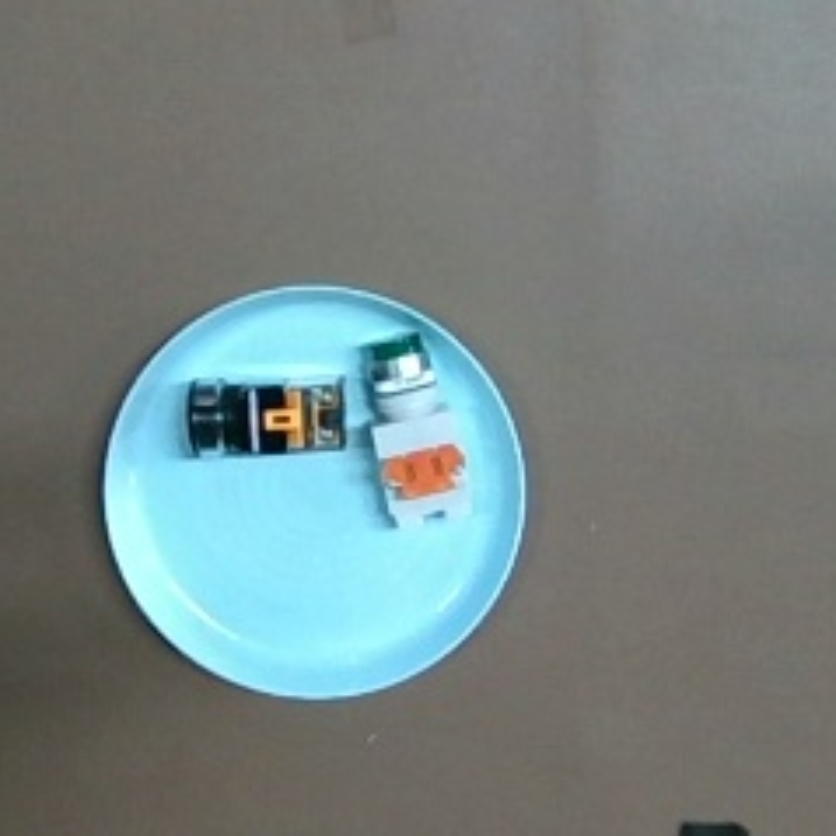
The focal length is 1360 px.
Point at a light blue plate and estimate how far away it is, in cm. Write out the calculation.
Location: (271, 568)
Endpoints: (106, 493), (522, 493)
Apparent size = 522 - 106 = 416 px
Physical size ≈ 18.3 cm
Depth = focal length × physical size / apparent size = 1360 × 18.3 / 416 = 59.8 cm
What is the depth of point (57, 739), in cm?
62.1
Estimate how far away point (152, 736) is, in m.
0.621
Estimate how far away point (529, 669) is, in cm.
61.8
